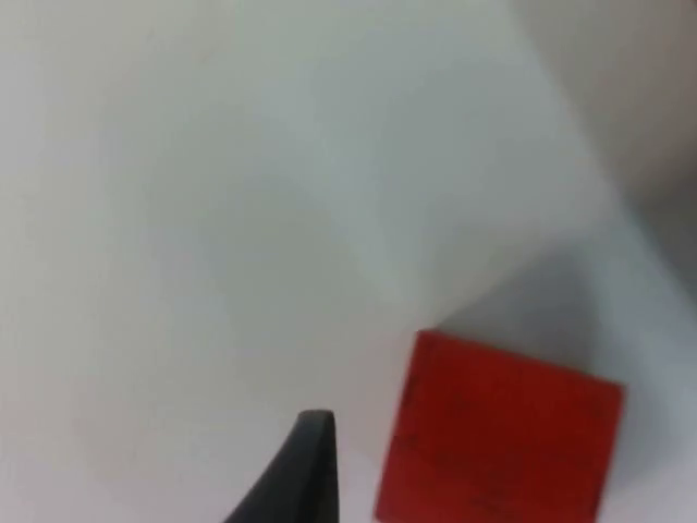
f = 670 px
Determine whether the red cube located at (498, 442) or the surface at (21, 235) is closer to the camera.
The red cube located at (498, 442).
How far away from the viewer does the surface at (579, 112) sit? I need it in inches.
Roughly 8.3 inches.
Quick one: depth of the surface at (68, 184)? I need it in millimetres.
Roughly 242 millimetres.
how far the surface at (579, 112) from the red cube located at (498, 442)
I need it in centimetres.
Roughly 11.1 centimetres.
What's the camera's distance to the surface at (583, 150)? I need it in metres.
Roughly 0.209 metres.
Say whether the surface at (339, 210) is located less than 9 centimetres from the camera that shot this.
No.
